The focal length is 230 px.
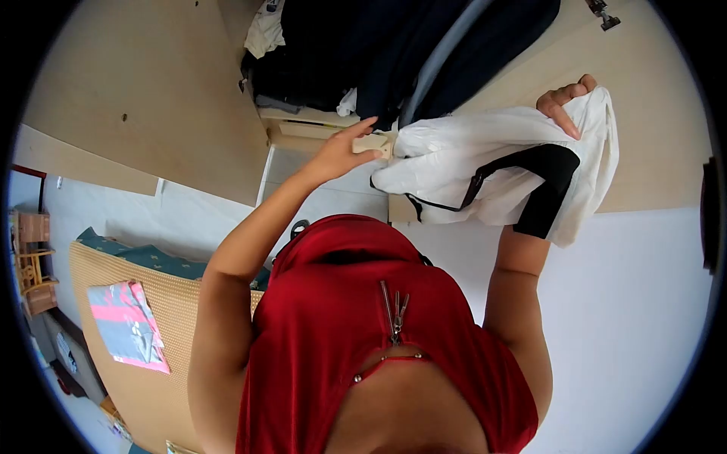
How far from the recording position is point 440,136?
0.311m

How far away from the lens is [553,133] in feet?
0.559

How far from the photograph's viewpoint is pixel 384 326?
22.6 centimetres

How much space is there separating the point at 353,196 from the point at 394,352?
4.229 ft

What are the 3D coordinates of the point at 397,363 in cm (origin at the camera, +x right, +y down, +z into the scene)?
(3.1, 14.0, 18.4)

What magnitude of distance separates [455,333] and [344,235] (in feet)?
0.756

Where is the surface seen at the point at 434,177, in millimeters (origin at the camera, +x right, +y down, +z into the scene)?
(120, -63, 383)

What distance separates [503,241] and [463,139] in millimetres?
192

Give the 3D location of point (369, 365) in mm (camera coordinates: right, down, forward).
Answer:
(5, 140, 182)

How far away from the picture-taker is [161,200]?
1.183 m

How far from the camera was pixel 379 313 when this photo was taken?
0.239 meters

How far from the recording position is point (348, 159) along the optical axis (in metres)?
0.360

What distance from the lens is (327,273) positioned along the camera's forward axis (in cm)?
30.0

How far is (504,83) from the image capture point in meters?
0.464

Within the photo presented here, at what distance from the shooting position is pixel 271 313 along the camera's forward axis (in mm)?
246
